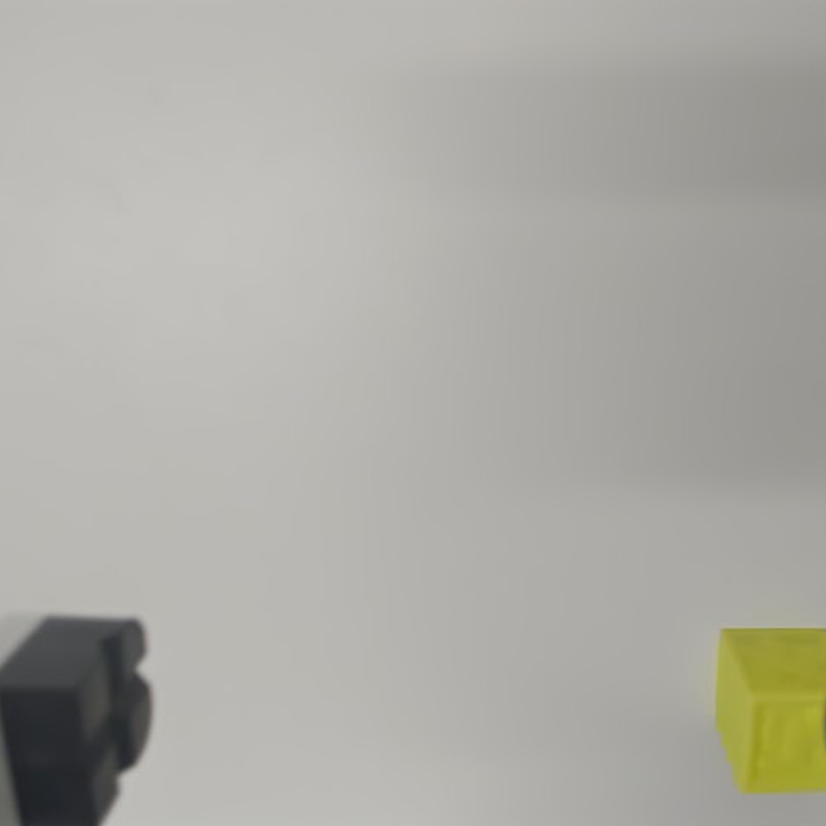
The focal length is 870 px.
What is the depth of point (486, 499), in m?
0.428
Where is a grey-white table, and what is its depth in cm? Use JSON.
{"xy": [486, 431], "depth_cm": 41.7}
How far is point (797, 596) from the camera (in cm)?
43.9
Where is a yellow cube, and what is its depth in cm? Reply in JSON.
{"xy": [778, 709], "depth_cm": 39.8}
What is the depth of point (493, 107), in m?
0.377
